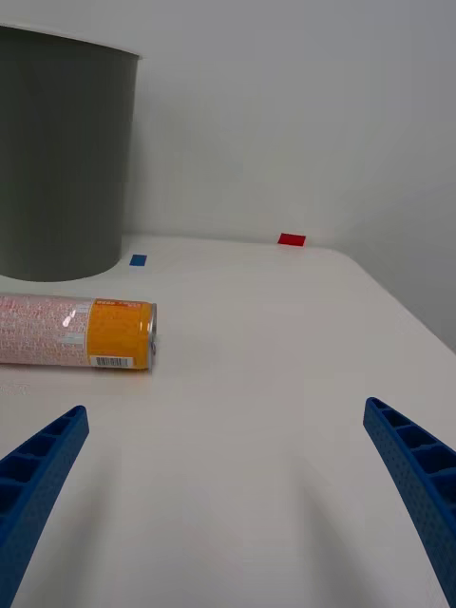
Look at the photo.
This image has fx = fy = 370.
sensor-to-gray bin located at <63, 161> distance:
35 cm
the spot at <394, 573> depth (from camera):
19 cm
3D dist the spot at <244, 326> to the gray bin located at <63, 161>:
23 cm
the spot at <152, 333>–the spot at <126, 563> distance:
14 cm
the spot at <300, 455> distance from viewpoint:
24 cm
